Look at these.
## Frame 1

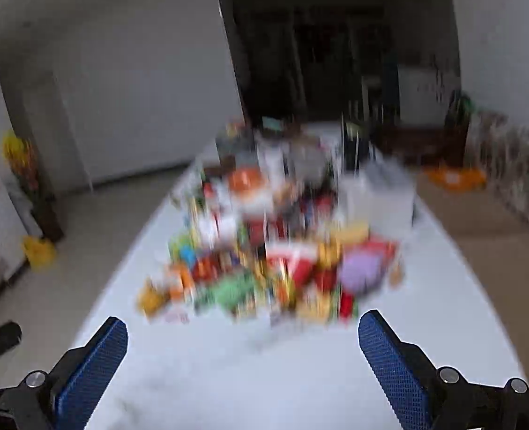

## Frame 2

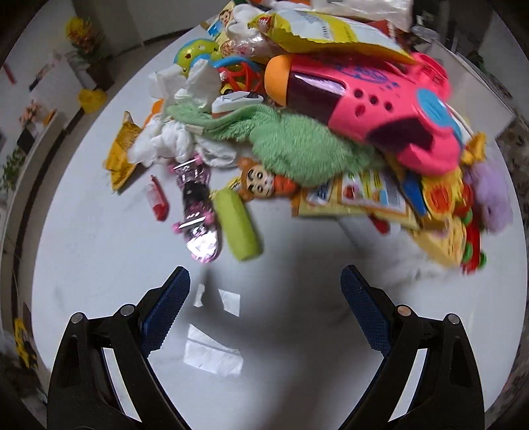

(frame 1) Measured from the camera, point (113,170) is three hundred fifty-five centimetres away.
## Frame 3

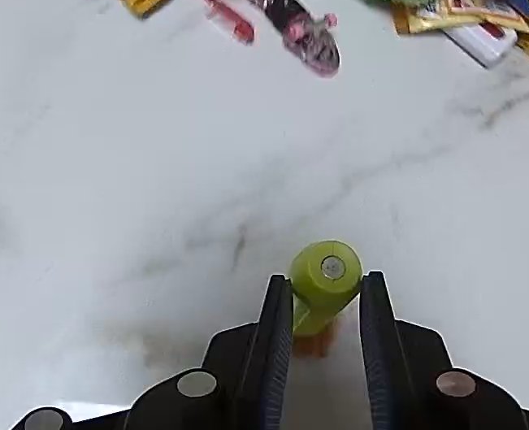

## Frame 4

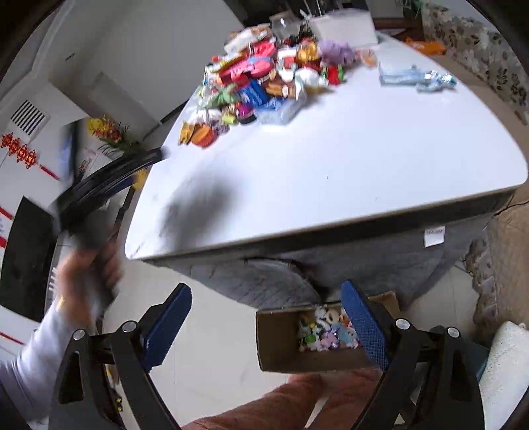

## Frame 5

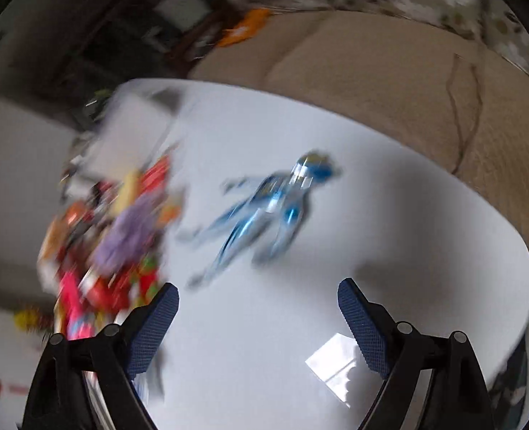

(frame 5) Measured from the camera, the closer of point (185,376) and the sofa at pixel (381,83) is point (185,376).
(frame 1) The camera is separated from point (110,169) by three hundred fifty-four centimetres.
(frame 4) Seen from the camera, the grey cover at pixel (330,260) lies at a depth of thirty-three centimetres.
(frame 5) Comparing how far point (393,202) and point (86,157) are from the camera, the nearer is point (393,202).
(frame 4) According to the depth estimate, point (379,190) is eighteen centimetres from the camera.
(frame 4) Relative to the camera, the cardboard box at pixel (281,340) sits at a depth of sixty-three centimetres.
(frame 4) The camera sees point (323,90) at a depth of twenty-nine centimetres.
